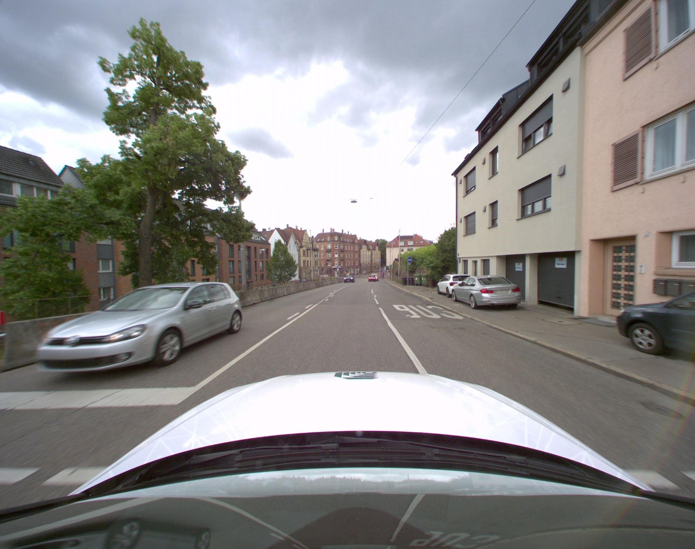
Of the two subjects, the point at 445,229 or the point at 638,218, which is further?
the point at 445,229

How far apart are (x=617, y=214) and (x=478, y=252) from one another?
9.23 meters

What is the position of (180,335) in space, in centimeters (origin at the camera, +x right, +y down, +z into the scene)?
(-325, 116, 491)

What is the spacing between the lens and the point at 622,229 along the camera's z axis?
7.31 m

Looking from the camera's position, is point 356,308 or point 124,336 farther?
point 356,308

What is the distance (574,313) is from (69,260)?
1819cm

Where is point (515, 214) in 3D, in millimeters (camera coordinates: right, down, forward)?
(7766, -2759, 12353)

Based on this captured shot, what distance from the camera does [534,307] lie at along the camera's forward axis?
34.3 feet

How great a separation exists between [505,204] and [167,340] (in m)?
14.8

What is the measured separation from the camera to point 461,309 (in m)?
11.2

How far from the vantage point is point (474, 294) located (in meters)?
11.3

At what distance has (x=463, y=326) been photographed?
24.5 feet

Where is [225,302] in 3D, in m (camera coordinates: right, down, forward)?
(-3.25, 0.75, 6.68)

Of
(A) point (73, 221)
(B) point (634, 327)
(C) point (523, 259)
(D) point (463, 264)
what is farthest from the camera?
(D) point (463, 264)

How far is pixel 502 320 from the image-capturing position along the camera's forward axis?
845 cm

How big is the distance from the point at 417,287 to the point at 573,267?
669 inches

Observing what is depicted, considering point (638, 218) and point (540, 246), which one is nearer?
point (638, 218)

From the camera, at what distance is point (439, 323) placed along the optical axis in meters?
7.93

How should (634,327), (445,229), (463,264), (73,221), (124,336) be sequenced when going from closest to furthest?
(124,336) → (634,327) → (73,221) → (463,264) → (445,229)

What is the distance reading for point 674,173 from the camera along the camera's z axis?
19.7 feet

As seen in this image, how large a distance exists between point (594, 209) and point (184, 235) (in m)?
18.7

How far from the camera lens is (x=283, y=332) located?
6.77m

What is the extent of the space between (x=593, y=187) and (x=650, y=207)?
1.97 m
